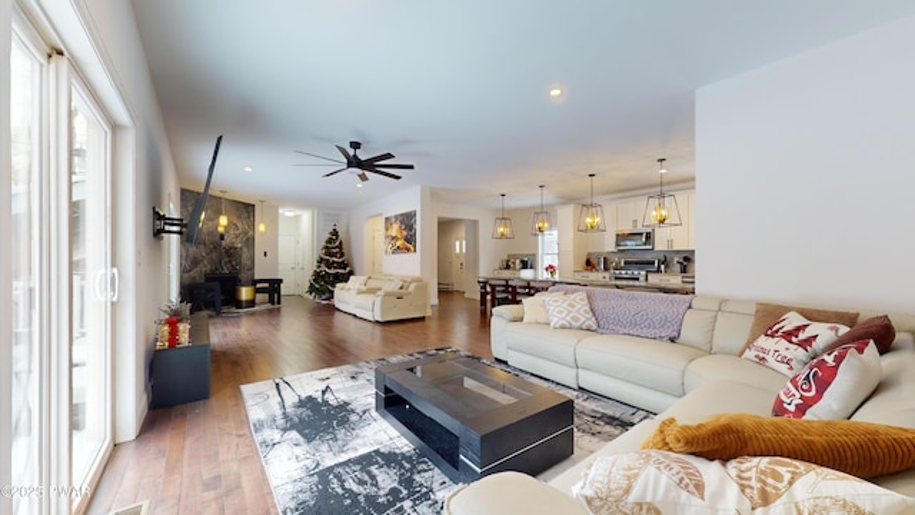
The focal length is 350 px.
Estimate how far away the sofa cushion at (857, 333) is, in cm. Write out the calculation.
Endpoints: (827, 346), (891, 349)
Actual span ≈ 31.0 cm
Span in pixels = √((891 − 827)² + (349 − 346)²) = 64 px
Depth = focal length × actual span / span in pixels = 350 × 31.0 / 64 = 169.5 cm
